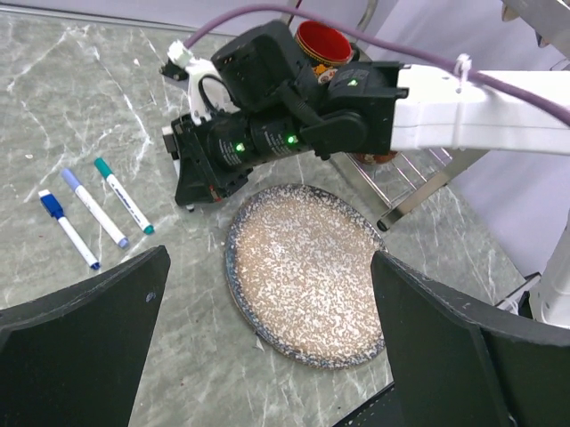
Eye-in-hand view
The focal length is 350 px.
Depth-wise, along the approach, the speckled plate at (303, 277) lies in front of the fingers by 159 millimeters.
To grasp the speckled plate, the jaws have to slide right.
